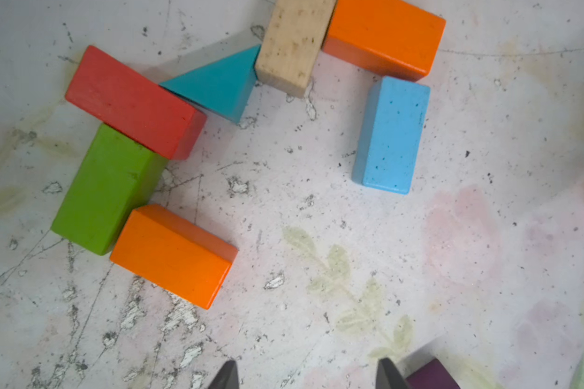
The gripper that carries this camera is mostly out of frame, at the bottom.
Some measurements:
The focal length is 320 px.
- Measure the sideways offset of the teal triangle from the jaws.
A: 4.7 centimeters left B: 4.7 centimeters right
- A
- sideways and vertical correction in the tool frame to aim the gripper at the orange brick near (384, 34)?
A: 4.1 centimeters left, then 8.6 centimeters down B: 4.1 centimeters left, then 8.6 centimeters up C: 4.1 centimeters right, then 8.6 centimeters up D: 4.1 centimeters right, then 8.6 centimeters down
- C
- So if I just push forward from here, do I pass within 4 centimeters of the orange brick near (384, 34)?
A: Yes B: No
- B
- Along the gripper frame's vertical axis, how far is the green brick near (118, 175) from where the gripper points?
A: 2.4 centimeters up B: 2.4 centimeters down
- A
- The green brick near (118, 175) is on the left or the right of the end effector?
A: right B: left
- B
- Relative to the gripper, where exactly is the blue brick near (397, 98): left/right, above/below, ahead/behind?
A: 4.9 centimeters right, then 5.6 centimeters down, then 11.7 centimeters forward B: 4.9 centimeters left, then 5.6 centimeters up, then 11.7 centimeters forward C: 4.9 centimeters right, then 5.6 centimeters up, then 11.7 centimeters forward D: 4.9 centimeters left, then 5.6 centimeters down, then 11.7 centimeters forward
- C
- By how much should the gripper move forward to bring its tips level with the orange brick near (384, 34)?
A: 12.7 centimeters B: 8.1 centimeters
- A
